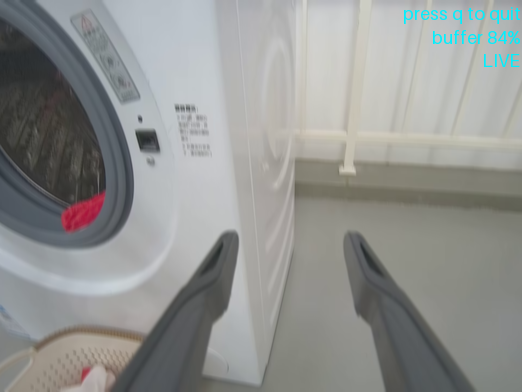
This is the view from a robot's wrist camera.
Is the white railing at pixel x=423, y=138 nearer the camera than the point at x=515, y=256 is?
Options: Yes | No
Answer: No
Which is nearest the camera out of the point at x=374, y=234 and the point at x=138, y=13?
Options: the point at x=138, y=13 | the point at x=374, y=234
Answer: the point at x=138, y=13
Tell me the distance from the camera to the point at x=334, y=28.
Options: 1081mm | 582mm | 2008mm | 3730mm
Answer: 1081mm
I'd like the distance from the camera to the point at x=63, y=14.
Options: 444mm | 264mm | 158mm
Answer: 264mm
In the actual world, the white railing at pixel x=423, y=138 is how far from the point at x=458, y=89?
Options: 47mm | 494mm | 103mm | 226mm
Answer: 226mm
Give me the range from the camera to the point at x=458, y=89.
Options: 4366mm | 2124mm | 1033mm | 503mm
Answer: 1033mm
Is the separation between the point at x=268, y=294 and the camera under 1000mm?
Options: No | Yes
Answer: Yes
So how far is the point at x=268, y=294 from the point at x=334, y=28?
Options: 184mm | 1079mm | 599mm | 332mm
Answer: 1079mm
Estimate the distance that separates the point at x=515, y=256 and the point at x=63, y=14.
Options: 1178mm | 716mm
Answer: 1178mm
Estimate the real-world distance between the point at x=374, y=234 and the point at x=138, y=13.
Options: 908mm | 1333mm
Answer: 908mm
